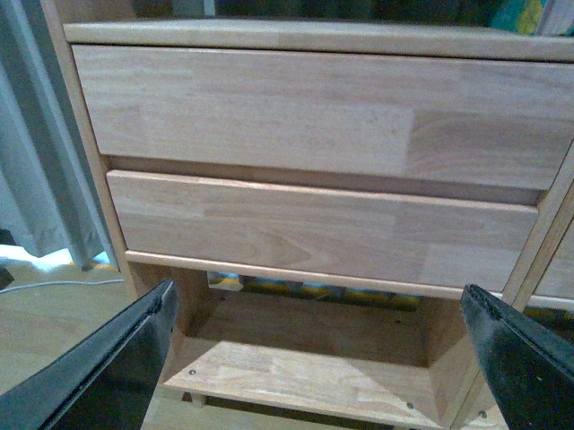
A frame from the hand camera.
Kindly provide the distance between the drawers located at (314, 107) and the spot at pixel (213, 194). Answer: 0.173m.
What's the distance to the drawers located at (314, 107) from the camera position? Answer: 0.387m.
How far off is the spot at pixel (170, 135) from whoever took this picture? Answer: 0.433m.
So how far away from us is the spot at pixel (468, 258) in this picture? Answer: 0.457m.
Please compute the straight-line distance between the spot at pixel (516, 377) and the spot at pixel (170, 135). Answer: 0.425m.
Which is at a greater distance from the camera, the spot at pixel (516, 377) or the spot at pixel (213, 194)? Answer: The spot at pixel (213, 194).
From the camera, how far is the spot at pixel (531, 199)? Answer: 0.409m.
From the camera, how far is the spot at pixel (285, 258)? Answer: 0.503m.
